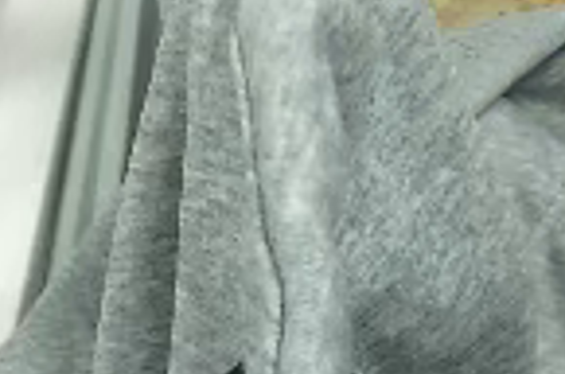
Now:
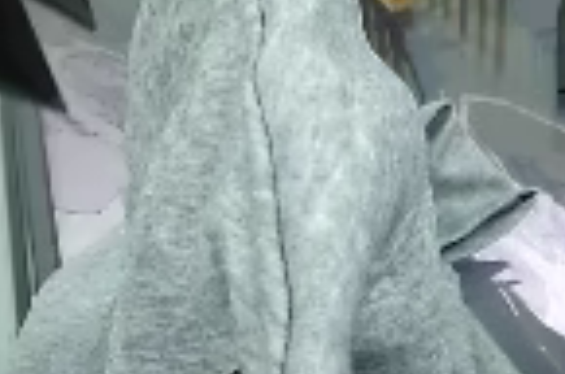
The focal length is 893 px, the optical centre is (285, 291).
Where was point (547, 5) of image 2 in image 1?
out of view
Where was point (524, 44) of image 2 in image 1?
out of view
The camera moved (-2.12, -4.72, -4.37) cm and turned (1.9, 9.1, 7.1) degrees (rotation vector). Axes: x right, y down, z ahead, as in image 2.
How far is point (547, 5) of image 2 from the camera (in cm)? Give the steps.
Same point in image 1: out of view, so can't triangulate
Depth ≈ 80.1 cm
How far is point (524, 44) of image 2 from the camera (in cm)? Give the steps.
Same point in image 1: out of view, so can't triangulate
Depth ≈ 75.8 cm
